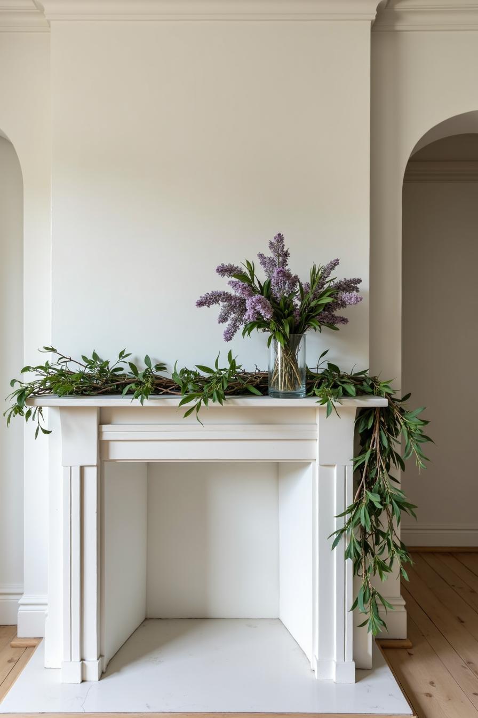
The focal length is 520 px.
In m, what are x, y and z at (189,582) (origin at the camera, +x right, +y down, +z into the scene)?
(-0.21, 0.95, 2.22)

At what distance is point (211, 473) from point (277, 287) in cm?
90

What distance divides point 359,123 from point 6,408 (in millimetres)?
2014

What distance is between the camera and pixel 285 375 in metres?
1.81

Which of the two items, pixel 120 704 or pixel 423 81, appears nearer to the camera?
pixel 120 704

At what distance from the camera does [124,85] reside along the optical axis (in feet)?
6.72

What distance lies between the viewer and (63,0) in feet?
6.57

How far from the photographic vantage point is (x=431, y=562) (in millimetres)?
3006

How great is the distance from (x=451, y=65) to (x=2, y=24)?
186cm

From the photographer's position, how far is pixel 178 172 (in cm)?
206

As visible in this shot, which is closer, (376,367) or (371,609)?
(371,609)

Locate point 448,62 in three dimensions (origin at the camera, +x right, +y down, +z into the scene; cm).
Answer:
(87, -122, 215)

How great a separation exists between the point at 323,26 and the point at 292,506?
190 cm

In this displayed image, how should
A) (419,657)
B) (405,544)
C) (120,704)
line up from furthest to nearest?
1. (405,544)
2. (419,657)
3. (120,704)

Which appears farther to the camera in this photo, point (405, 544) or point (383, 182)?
point (405, 544)

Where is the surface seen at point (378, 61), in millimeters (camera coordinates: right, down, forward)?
(579, -1235, 2158)

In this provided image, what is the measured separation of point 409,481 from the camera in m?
3.21

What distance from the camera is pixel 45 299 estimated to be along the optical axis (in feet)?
7.34

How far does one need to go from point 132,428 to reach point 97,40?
151cm

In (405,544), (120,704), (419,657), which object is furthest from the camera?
(405,544)

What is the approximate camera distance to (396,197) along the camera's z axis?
2.16 meters

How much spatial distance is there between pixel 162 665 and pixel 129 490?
25.1 inches

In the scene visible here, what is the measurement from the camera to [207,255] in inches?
81.3
